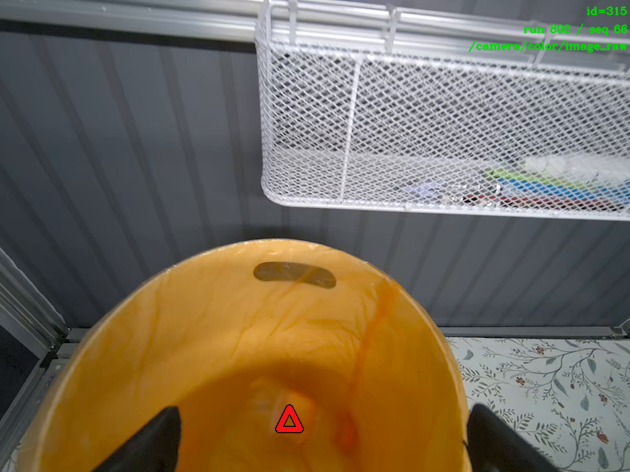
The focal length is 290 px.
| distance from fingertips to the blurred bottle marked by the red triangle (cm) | 29 |
